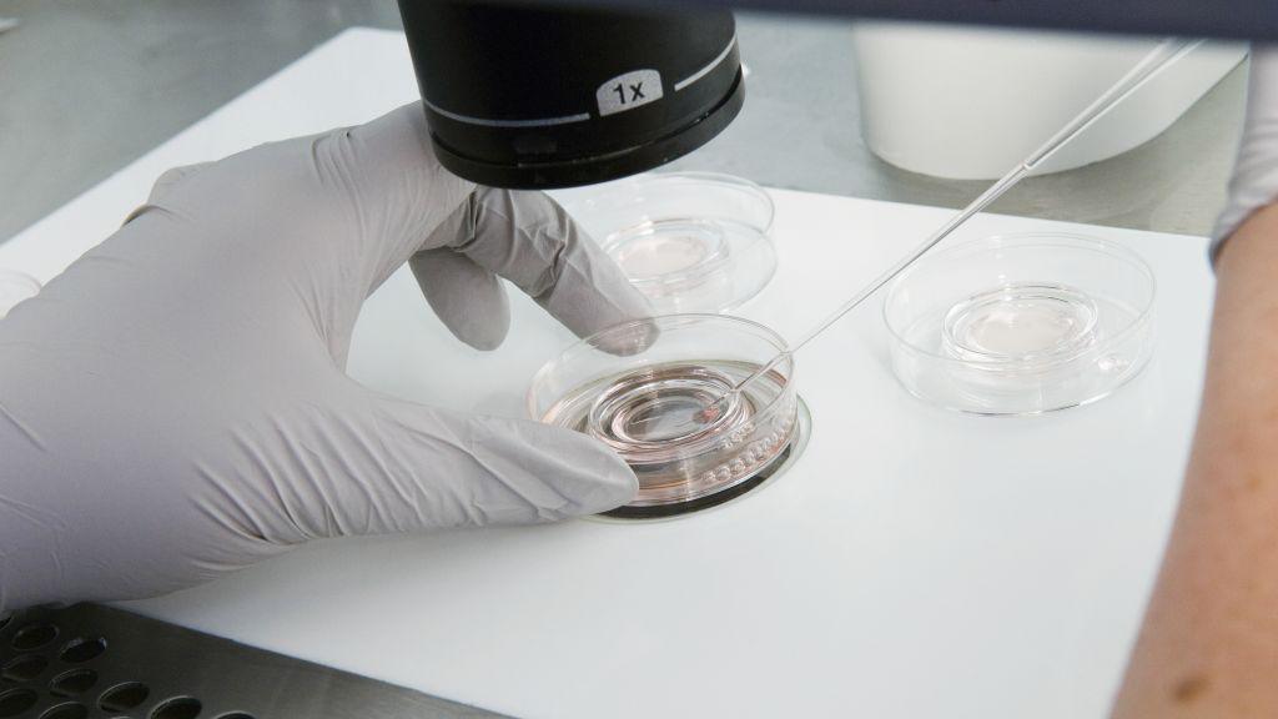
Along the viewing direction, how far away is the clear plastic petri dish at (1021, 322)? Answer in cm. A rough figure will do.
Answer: Depth: 47 cm.
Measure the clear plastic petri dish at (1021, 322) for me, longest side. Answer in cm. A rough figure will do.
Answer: Approximately 6 cm.
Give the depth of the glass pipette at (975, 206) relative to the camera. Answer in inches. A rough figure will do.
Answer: Depth: 16 in.
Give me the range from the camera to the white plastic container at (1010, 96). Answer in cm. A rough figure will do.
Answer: 54 cm from the camera.
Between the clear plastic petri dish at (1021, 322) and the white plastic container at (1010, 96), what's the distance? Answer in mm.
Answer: Looks like 101 mm.
